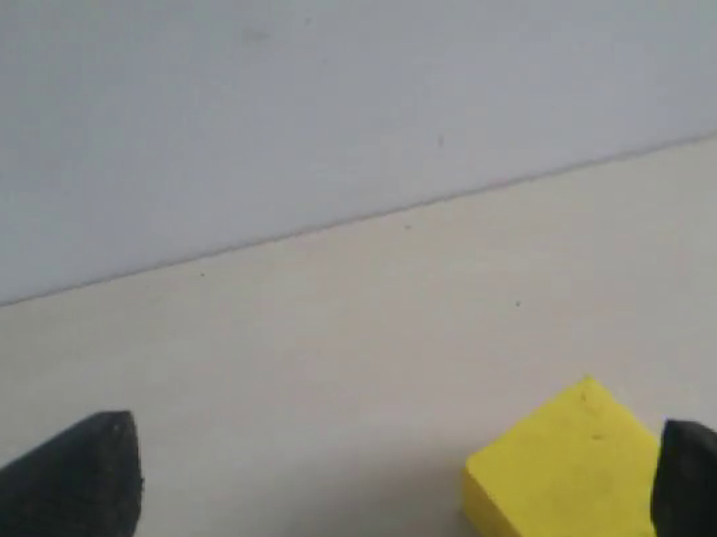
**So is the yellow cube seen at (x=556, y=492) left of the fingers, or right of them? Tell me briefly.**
right

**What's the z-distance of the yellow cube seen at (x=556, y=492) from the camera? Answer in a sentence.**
The camera is 8.4 inches from the yellow cube seen at (x=556, y=492).

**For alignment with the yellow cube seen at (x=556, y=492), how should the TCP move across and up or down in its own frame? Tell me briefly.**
Move 1.9 inches right and 2.5 inches down.

